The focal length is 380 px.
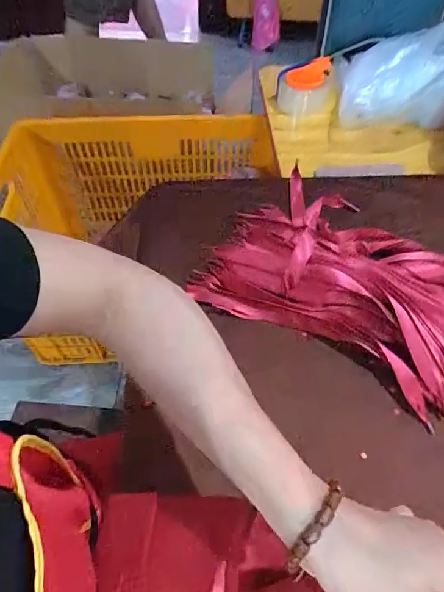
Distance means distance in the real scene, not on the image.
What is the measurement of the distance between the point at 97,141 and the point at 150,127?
149 mm

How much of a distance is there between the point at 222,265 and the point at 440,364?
264 mm

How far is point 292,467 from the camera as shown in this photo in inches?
8.48

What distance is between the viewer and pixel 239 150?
107.2cm

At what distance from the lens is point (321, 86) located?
85.0 cm

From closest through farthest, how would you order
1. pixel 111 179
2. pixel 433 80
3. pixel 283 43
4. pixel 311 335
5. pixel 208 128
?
pixel 311 335, pixel 433 80, pixel 208 128, pixel 111 179, pixel 283 43

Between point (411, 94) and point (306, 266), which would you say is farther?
point (411, 94)

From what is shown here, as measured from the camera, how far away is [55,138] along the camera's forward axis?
0.98 m

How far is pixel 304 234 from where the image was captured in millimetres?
463

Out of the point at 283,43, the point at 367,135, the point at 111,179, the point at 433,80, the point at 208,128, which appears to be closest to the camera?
the point at 433,80

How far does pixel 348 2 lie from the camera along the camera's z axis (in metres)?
0.97

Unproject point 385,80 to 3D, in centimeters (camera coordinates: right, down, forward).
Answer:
(32.8, -43.1, 76.5)

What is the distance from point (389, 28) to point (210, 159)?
1.935ft

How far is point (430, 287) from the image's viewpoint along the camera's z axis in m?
0.43

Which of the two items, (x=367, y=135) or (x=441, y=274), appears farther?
(x=367, y=135)

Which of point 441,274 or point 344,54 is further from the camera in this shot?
point 344,54

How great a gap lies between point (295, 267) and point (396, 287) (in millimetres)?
115

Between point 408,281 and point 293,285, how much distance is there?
0.13 m

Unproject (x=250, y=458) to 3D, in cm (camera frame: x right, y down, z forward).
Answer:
(1.7, 9.3, 21.8)

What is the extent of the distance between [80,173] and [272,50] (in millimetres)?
1641

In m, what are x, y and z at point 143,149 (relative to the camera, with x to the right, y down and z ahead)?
(-0.214, -0.401, 1.045)

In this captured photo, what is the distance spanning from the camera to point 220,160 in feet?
3.61

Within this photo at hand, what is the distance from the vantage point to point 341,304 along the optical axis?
42.9 cm
